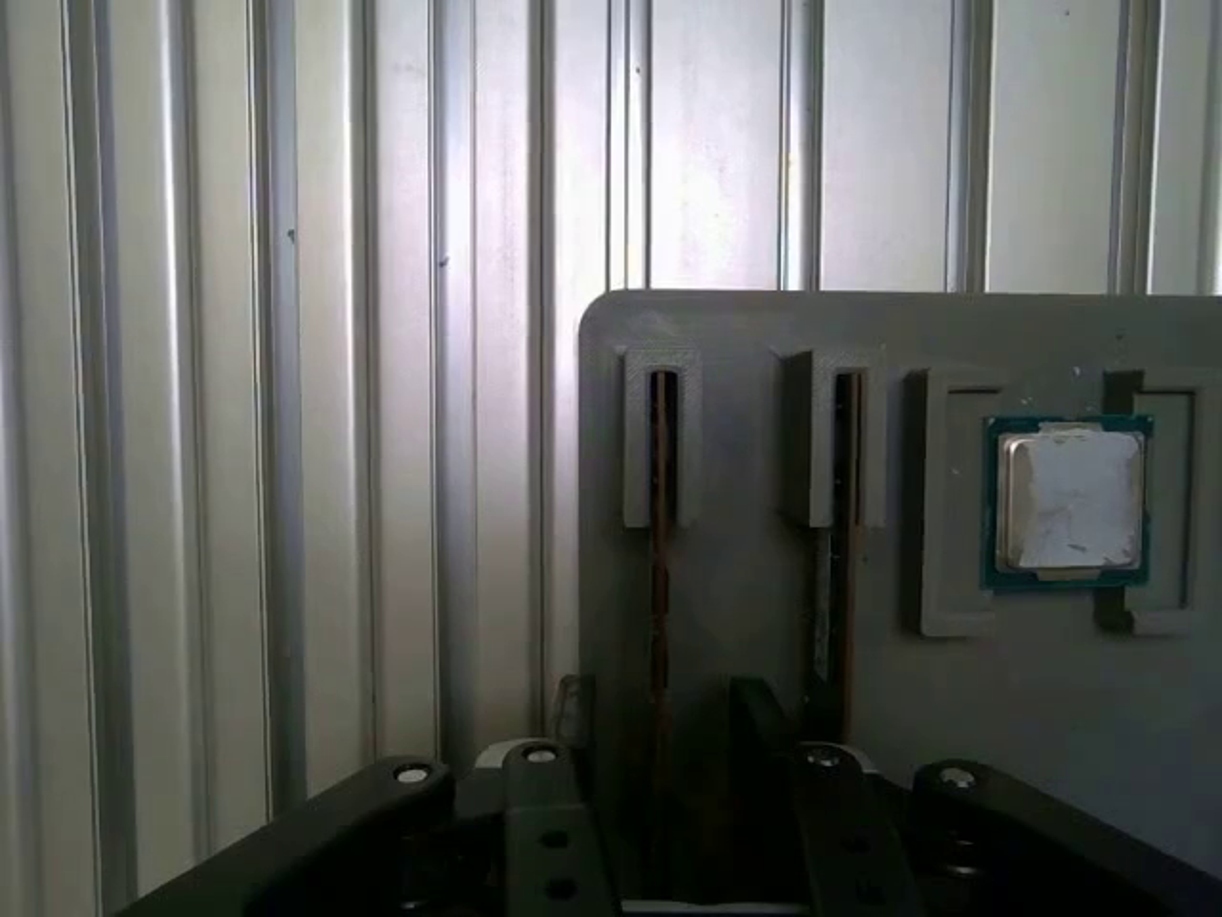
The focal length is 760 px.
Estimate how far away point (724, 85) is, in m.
0.170
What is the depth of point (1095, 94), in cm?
17.2
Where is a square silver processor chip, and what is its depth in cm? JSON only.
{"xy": [1072, 478], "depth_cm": 15.7}
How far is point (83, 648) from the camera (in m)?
0.172
